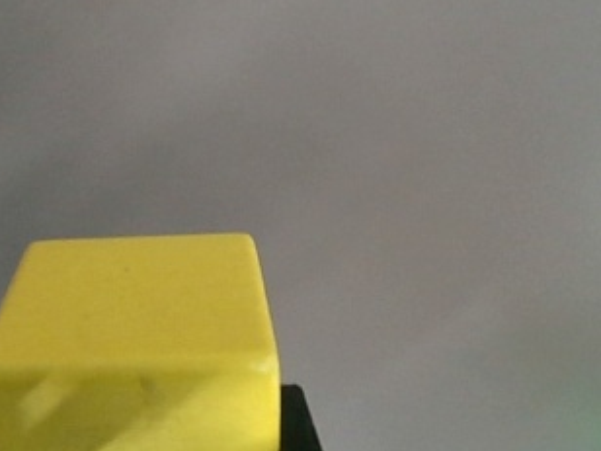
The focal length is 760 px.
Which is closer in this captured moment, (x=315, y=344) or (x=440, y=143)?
(x=440, y=143)

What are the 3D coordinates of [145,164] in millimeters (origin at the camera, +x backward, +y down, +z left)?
(-380, -31, 79)

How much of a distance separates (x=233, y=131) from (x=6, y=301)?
253mm

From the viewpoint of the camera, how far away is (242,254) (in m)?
0.156

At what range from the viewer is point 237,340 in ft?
0.423

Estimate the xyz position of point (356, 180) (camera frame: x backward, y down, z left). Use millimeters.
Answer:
(-418, -25, -29)

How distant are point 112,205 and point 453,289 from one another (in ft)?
0.705

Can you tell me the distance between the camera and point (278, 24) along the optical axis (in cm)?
35.7

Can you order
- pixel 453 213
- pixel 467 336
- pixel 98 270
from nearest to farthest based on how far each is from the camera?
pixel 98 270, pixel 453 213, pixel 467 336

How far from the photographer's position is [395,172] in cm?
42.1

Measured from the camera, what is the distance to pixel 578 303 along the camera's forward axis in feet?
1.680

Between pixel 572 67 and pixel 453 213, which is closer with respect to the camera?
pixel 572 67

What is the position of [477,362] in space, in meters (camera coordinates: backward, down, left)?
(-0.518, 0.086, -0.111)

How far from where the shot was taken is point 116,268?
15.0cm

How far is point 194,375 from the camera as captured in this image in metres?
0.123

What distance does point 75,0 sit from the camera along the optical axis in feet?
1.067

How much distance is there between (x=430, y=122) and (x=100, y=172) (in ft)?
0.575

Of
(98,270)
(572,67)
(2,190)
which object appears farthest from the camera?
(572,67)

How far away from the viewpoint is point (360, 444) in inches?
21.06

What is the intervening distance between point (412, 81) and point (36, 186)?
0.200 m

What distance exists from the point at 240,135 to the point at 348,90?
59 mm

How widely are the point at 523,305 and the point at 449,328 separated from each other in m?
0.048

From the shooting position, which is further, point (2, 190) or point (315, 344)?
point (315, 344)
